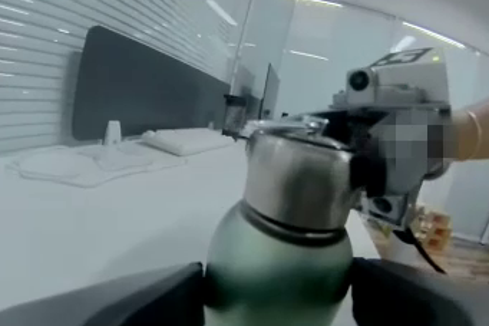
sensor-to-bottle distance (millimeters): 65
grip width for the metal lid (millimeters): 34
